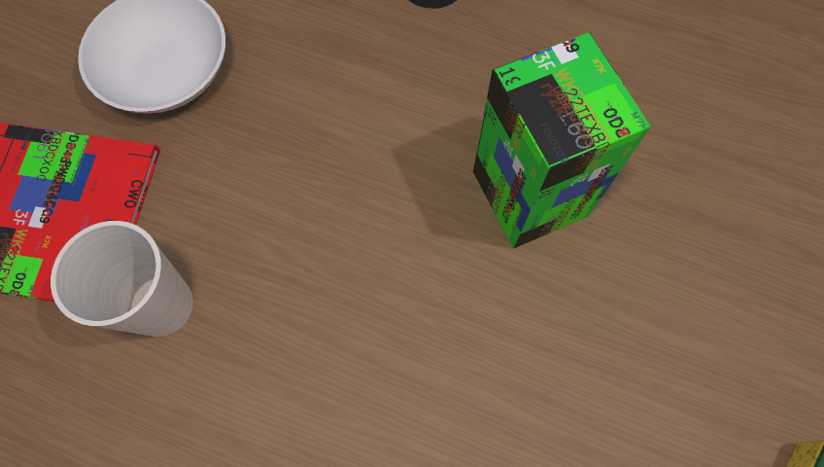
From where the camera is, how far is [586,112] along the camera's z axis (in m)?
0.350

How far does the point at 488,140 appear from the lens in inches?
16.58

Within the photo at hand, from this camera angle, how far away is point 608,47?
52.8 cm

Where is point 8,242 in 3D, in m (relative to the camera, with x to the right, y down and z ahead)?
(-0.298, 0.007, 0.464)

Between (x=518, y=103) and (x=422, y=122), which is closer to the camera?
(x=518, y=103)

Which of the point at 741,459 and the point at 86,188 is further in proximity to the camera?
the point at 86,188

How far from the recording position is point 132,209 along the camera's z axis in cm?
47.2

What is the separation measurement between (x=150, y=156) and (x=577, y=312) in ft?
1.131

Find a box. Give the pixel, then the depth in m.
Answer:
[554,137], 0.345 m

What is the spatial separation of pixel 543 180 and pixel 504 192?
7.9cm

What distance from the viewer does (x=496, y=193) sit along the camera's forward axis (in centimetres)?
45.3

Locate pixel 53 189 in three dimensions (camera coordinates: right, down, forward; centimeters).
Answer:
(-27.3, -3.4, 47.8)

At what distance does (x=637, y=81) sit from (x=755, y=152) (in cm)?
10.7

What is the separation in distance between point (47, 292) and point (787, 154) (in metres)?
0.568

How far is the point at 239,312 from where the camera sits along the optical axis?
45.4 centimetres

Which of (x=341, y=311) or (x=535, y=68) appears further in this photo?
(x=341, y=311)

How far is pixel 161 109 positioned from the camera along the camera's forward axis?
0.477m

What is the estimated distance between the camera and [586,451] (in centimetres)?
42.0
